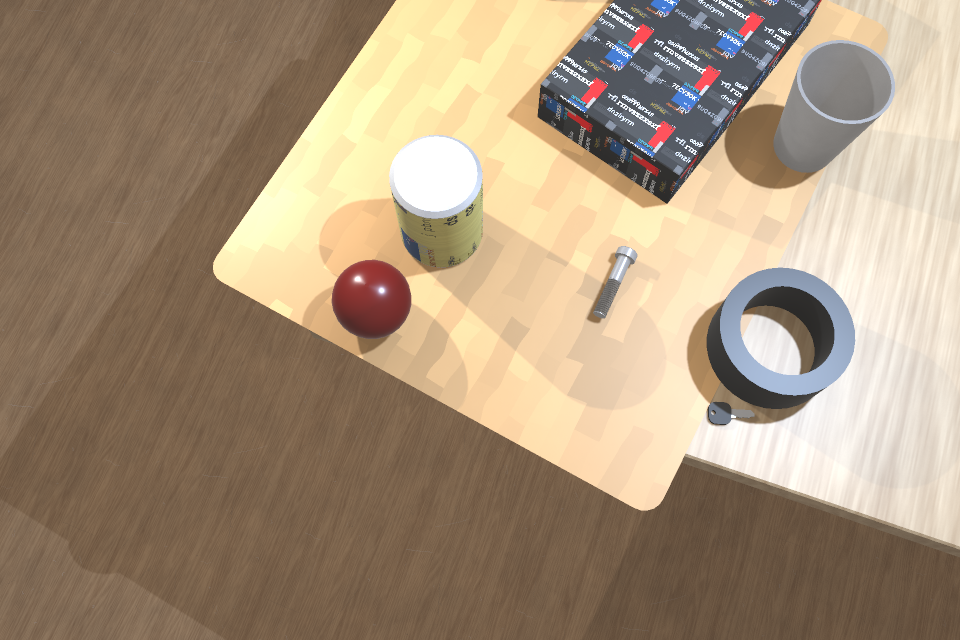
How far is point (696, 126) away from the key at (726, 413), in cm? Digits only.
24.8
Of the two, point (331, 373) and the cup at (838, 94), which one is farther back?
point (331, 373)
What depth does the camera see the ball at (371, 299) at, in cm? Digits only.
73.3
Which has the larger distance to the camera, point (355, 17) or the key at (726, 413)?
point (355, 17)
